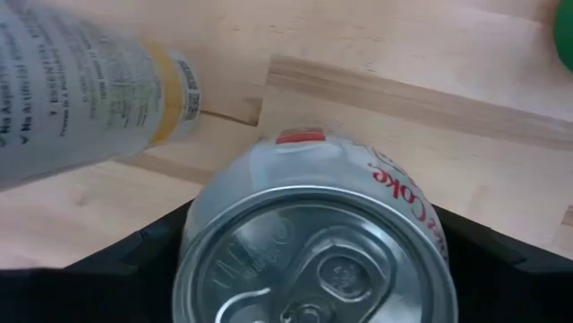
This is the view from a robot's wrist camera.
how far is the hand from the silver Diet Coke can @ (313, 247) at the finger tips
Roughly 4.1cm.

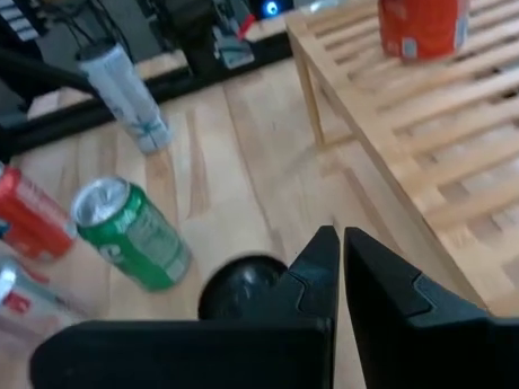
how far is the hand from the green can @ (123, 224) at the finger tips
Roughly 26.7cm.

